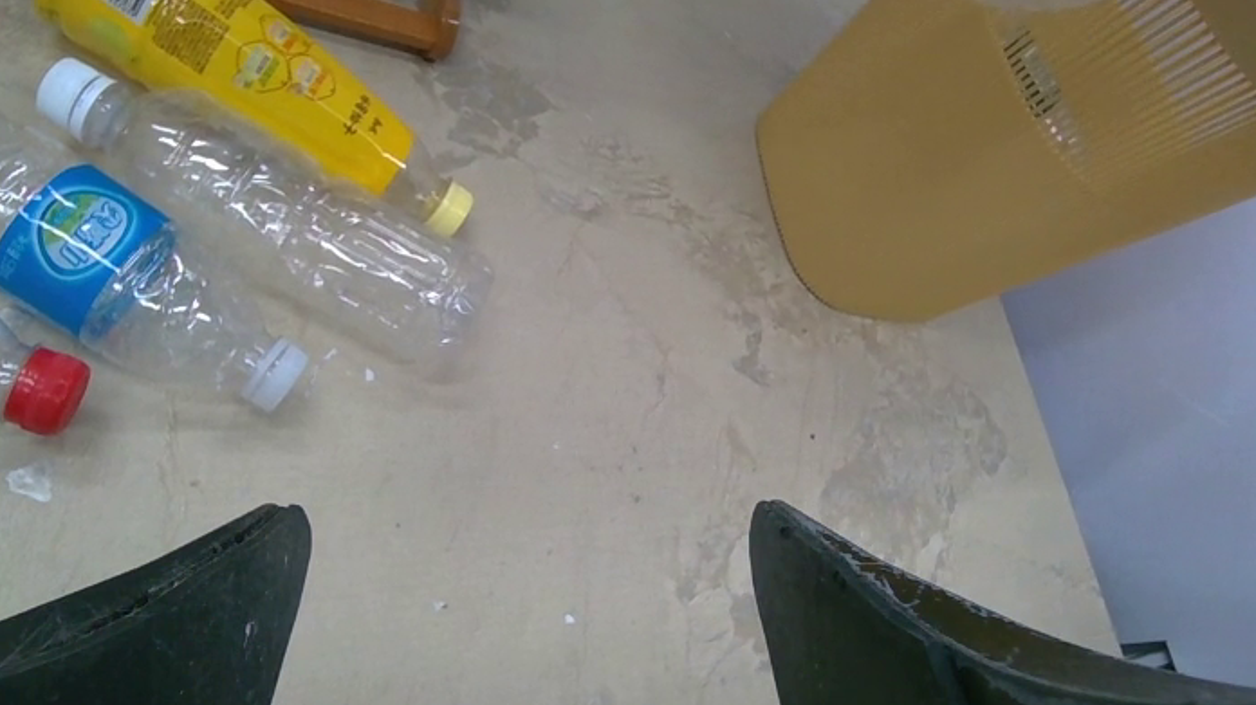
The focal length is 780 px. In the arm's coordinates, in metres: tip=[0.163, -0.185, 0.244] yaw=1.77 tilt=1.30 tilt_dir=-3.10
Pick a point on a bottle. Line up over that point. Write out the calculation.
Bottle: at (20, 210)
Where the gripper would land: (281, 642)
Gap right in the image ≈ -0.128 m
Gap up in the image ≈ 0.142 m
Image right, in the arm's axes = (cos(yaw), sin(yaw)) = (cos(1.77), sin(1.77)) = (-0.198, 0.980)
Image up, in the arm's axes = (-sin(yaw), cos(yaw)) = (-0.980, -0.198)
Move = gap right × image right + gap up × image up = -0.128 × (-0.198, 0.980) + 0.142 × (-0.980, -0.198) = (-0.114, -0.154) m
New position = tip + move = (0.163, -0.185) + (-0.114, -0.154) = (0.049, -0.339) m
Distance to move = √((-0.114)² + (-0.154)²) = 0.192 m
Lined up to begin with (within 0.02 m)? 0.192 ≥ 0.02, so no
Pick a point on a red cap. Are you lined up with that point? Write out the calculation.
Red cap: at (46, 393)
Where the gripper would land: (281, 642)
Gap right in the image ≈ -0.105 m
Gap up in the image ≈ 0.077 m
Image right, in the arm's axes = (cos(yaw), sin(yaw)) = (cos(1.77), sin(1.77)) = (-0.198, 0.980)
Image up, in the arm's axes = (-sin(yaw), cos(yaw)) = (-0.980, -0.198)
Move = gap right × image right + gap up × image up = -0.105 × (-0.198, 0.980) + 0.077 × (-0.980, -0.198) = (-0.055, -0.118) m
New position = tip + move = (0.163, -0.185) + (-0.055, -0.118) = (0.108, -0.303) m
Distance to move = √((-0.055)² + (-0.118)²) = 0.130 m
Lined up (within 0.02 m)? 0.130 ≥ 0.02, so no
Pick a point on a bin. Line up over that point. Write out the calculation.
Bin: at (991, 141)
Where the gripper would land: (281, 642)
Gap right in the image ≈ 0.330 m
Gap up in the image ≈ 0.284 m
Image right, in the arm's axes = (cos(yaw), sin(yaw)) = (cos(1.77), sin(1.77)) = (-0.198, 0.980)
Image up, in the arm's axes = (-sin(yaw), cos(yaw)) = (-0.980, -0.198)
Move = gap right × image right + gap up × image up = 0.330 × (-0.198, 0.980) + 0.284 × (-0.980, -0.198) = (-0.344, 0.267) m
New position = tip + move = (0.163, -0.185) + (-0.344, 0.267) = (-0.181, 0.082) m
Distance to move = √((-0.344)² + 0.267²) = 0.435 m
Lined up to begin with (within 0.02 m)? 0.435 ≥ 0.02, so no
